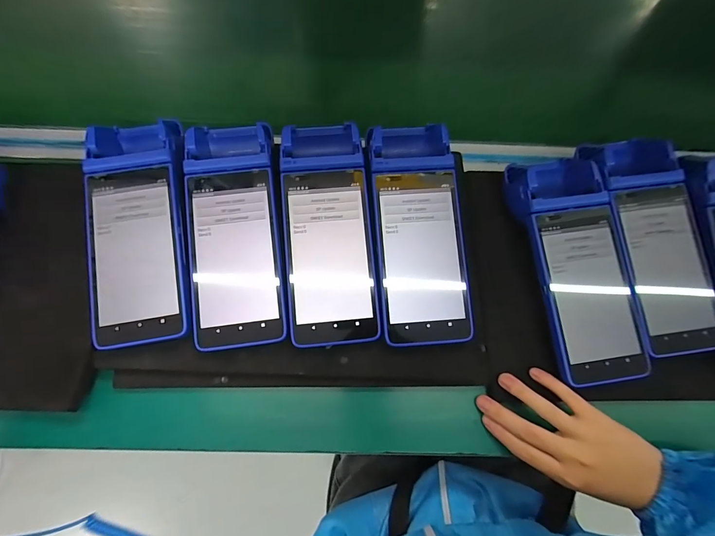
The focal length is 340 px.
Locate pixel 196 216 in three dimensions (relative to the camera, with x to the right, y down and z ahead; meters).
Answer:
(-0.149, -0.048, 0.314)

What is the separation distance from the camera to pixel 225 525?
70.2cm

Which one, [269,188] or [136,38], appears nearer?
[269,188]

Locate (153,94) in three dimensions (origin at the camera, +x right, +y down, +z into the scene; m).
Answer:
(-0.511, -0.437, 0.854)

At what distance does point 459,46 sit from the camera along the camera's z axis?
128.2cm

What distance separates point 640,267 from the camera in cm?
40.4

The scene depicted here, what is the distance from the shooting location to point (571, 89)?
0.922m

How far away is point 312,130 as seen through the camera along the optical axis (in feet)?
1.195

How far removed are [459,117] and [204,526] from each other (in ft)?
5.024

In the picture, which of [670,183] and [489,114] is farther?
[489,114]

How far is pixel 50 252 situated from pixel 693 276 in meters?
0.636

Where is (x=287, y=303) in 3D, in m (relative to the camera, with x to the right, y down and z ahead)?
(-0.063, 0.032, 0.305)

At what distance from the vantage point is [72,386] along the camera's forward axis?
29.4 cm

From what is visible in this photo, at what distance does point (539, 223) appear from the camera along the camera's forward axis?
32.7cm

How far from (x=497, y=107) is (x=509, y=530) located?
126.8 cm

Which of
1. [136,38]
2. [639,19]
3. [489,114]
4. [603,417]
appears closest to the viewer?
[603,417]

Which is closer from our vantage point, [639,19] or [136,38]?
[639,19]

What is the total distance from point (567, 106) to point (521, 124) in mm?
204

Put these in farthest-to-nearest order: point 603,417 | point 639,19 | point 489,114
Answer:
point 489,114, point 639,19, point 603,417

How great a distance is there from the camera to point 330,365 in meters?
0.311

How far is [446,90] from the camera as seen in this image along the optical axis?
1400 mm

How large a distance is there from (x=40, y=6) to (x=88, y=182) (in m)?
0.656

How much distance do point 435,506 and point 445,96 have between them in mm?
1457
